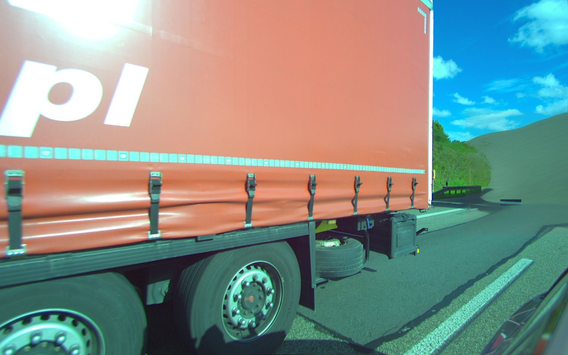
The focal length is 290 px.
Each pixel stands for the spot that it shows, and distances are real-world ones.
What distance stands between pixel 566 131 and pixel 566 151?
968mm

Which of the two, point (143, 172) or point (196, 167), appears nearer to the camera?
point (143, 172)

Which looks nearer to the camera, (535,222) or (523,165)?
(535,222)

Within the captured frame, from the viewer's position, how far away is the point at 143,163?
1819mm

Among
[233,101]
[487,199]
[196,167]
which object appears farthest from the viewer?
[487,199]

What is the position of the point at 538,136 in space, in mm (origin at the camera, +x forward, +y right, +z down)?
(12344, 10874, -1512)

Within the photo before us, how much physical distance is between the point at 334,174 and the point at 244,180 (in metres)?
1.52

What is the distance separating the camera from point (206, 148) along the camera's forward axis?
2339mm

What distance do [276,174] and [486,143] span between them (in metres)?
14.5

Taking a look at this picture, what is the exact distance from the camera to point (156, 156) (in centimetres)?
204

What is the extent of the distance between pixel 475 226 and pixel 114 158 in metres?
9.71

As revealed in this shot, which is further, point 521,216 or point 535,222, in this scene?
point 521,216

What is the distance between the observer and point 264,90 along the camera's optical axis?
2194 millimetres

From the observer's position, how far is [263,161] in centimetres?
233

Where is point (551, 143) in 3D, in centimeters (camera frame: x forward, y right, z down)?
(1210, 1118, -122)

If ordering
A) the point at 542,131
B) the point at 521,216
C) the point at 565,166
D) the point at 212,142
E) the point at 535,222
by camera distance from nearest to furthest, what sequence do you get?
1. the point at 212,142
2. the point at 535,222
3. the point at 521,216
4. the point at 542,131
5. the point at 565,166

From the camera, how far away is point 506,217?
1070 cm

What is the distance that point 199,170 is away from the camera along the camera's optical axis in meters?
2.27

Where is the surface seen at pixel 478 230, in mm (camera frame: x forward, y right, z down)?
(8085, 5458, 1478)

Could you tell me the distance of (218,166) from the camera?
2257 mm

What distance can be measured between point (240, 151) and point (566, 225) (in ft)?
37.8

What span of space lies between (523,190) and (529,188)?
0.24 m

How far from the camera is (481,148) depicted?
14.1 metres
